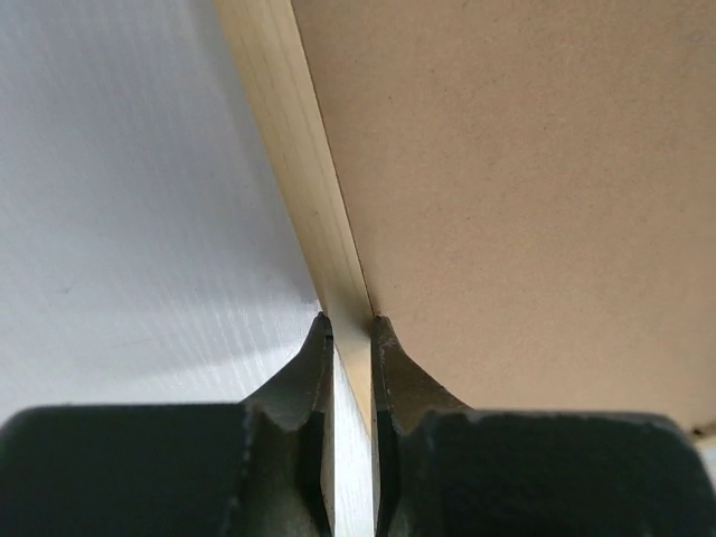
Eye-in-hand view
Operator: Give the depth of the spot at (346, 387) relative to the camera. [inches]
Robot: 7.0 inches
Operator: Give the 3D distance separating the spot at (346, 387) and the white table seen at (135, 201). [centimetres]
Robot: 10.3 centimetres
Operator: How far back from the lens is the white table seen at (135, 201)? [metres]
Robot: 0.123 metres
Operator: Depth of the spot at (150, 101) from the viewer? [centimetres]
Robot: 10.7 centimetres
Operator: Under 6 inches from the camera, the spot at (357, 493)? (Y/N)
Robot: N
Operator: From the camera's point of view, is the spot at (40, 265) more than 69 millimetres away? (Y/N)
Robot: Y
